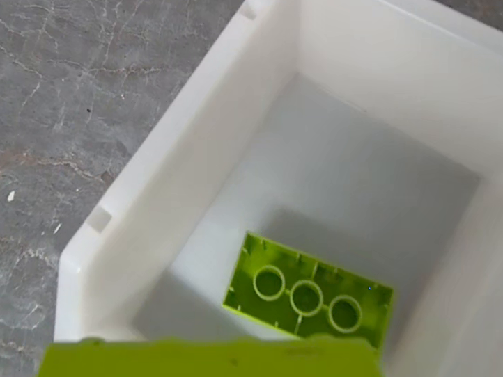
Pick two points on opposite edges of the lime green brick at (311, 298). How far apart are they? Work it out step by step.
Real size: about 6.3 cm
Edge pixels: (235, 269), (387, 327)
Apparent size = sqrt((387 - 235)^2 + (327 - 269)^2) = 163 px
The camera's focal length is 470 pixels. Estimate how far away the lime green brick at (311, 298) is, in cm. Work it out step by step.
Depth = focal length * real size / apparent size = 470 * 6.3 / 163 = 18.2 cm
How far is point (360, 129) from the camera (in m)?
0.227
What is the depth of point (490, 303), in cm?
12.9
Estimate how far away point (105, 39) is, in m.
0.274
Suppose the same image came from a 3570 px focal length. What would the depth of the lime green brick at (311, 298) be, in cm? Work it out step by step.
Depth = focal length * real size / apparent size = 3570 * 6.3 / 163 = 138.0 cm
